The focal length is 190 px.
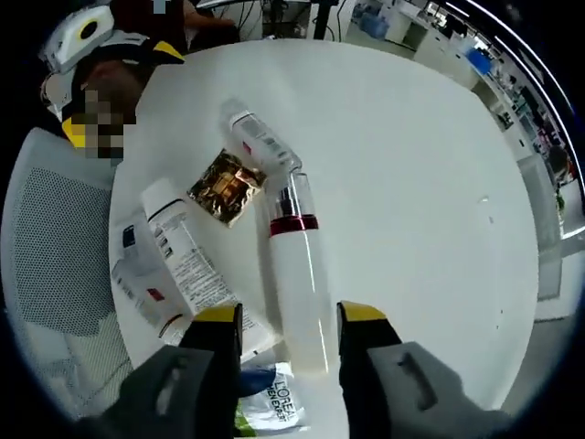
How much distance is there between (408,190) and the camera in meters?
0.199

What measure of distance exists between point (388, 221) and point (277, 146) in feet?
0.448

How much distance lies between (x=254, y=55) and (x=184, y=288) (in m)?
0.380

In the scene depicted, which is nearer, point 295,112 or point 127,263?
point 127,263

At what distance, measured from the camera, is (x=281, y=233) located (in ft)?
0.451

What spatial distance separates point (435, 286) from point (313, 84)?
1.051ft

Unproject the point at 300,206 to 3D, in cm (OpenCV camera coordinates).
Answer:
(0.7, -1.0, 14.6)

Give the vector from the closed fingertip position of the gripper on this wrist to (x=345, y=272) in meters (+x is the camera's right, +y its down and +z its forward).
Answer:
(0.039, -0.006, 0.042)

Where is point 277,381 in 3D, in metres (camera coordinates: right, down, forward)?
(-0.013, 0.155, 0.134)

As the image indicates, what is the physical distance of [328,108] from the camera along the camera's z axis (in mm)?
223

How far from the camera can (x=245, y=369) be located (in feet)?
0.444

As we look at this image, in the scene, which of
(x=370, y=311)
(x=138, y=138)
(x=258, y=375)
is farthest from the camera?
(x=138, y=138)

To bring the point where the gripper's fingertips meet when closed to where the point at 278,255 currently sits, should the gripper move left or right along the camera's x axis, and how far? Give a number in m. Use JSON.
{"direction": "left", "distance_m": 0.020}

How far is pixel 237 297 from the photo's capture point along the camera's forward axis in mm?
156

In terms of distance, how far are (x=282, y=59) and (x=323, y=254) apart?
0.326 meters

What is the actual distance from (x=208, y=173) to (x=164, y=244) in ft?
0.287

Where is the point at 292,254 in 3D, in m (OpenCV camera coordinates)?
(0.001, 0.025, 0.134)

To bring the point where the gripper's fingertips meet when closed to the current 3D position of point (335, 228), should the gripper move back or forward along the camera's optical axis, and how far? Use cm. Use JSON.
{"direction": "forward", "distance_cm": 5.2}

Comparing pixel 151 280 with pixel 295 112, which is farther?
pixel 295 112

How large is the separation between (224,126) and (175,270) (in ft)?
0.552

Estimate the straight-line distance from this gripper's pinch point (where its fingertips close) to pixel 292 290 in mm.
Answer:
13

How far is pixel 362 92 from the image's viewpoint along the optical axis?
24.2 centimetres

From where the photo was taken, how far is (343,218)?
18.3 centimetres

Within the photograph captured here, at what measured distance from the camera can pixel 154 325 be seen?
115 millimetres

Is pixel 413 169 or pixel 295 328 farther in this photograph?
pixel 413 169

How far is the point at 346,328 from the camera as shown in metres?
0.079

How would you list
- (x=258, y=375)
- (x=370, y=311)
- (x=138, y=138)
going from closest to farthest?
(x=370, y=311) < (x=258, y=375) < (x=138, y=138)
